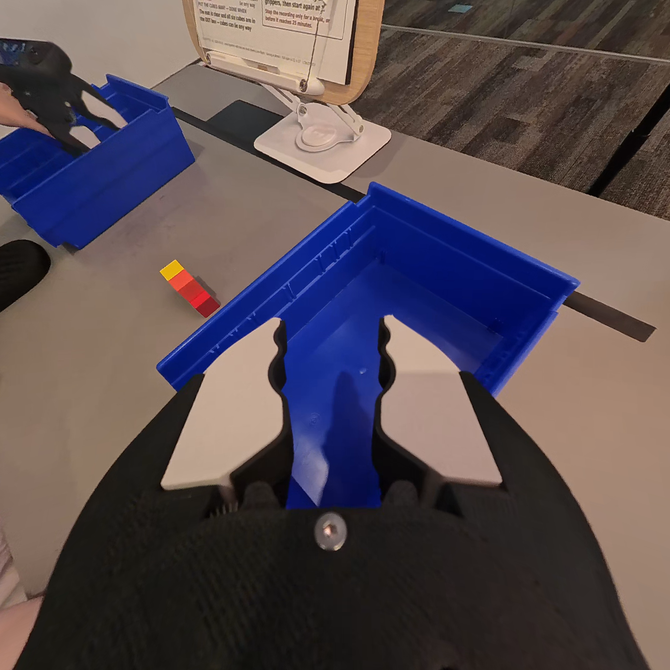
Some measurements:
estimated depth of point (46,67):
34.3 centimeters
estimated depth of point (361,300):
35.5 centimeters
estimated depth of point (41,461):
32.7 centimeters
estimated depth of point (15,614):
23.3 centimeters
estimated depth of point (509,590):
4.3 centimeters
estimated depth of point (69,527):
29.1 centimeters
